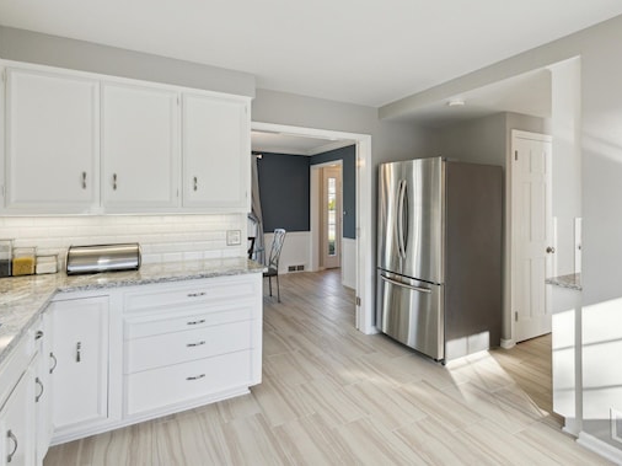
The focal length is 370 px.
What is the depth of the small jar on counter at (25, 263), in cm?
234.8
